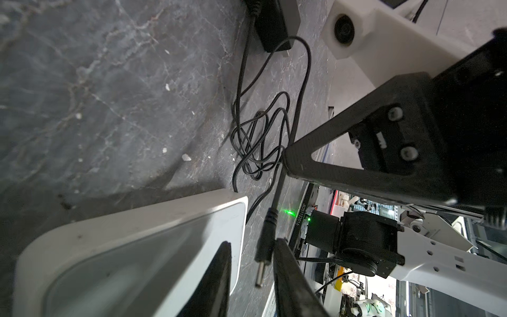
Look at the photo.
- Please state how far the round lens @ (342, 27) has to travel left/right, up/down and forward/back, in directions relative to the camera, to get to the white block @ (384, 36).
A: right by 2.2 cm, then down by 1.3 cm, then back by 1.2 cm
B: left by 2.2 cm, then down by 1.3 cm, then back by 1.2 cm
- A
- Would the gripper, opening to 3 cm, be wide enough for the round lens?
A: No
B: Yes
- B
